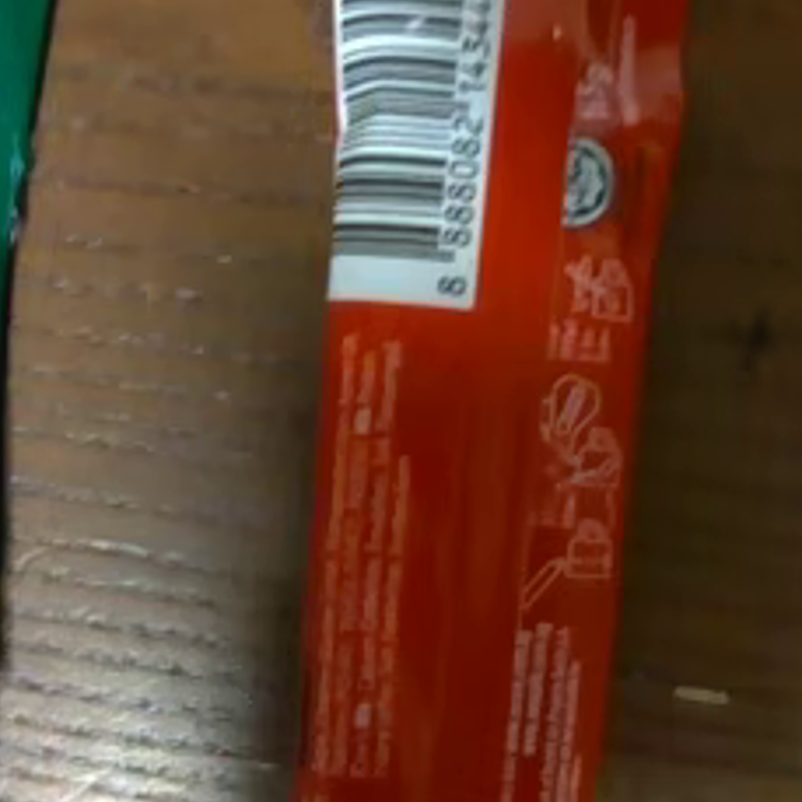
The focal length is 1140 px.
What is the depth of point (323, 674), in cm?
9.9
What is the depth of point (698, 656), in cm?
11.2
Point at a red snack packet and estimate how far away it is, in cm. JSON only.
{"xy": [513, 22], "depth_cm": 9.5}
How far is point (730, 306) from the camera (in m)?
0.109
